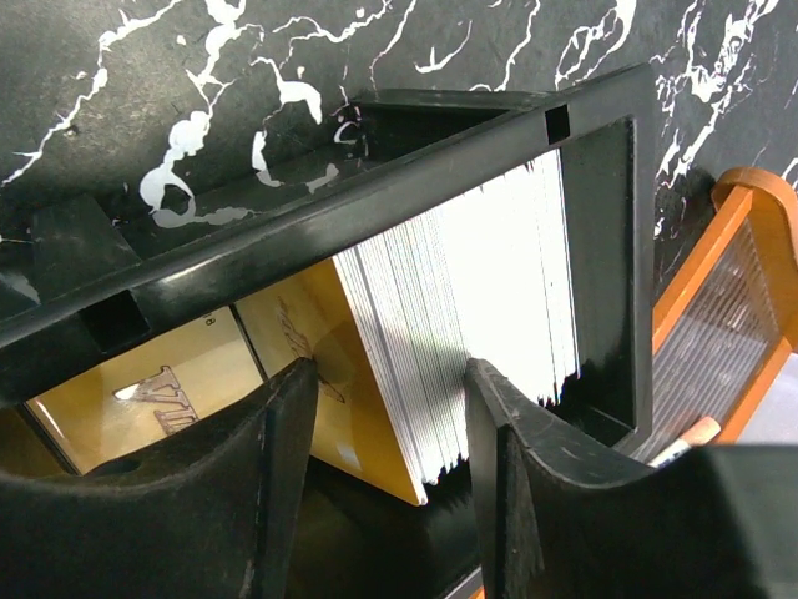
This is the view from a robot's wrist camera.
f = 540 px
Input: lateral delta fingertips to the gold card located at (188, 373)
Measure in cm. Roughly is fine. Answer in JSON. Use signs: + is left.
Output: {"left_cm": 6}
